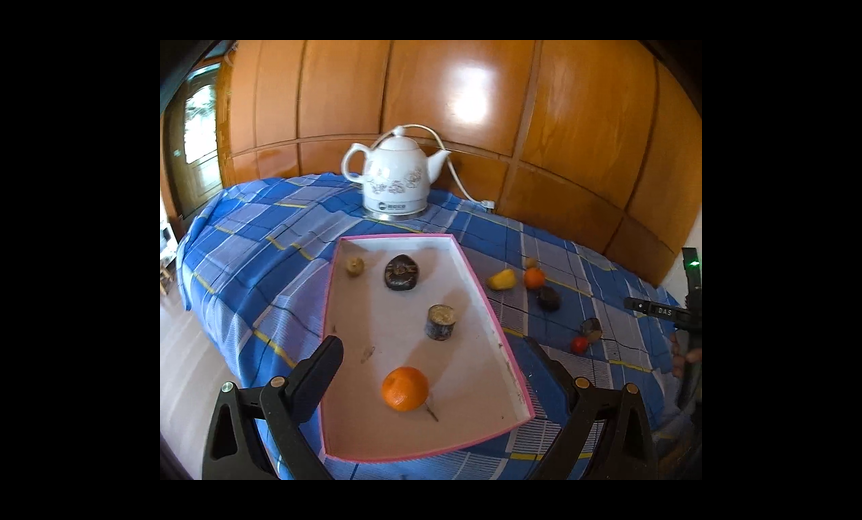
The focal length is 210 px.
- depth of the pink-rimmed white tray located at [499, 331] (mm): 216
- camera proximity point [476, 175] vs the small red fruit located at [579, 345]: small red fruit located at [579, 345]
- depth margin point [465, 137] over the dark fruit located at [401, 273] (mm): 179
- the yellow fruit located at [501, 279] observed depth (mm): 297
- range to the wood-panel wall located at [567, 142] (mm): 355
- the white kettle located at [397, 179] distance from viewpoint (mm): 367
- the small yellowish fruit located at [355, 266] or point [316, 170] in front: small yellowish fruit located at [355, 266]
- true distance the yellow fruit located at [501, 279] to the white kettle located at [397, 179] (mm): 264
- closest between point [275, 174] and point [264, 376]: point [264, 376]
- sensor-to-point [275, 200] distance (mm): 478
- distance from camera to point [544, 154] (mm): 403
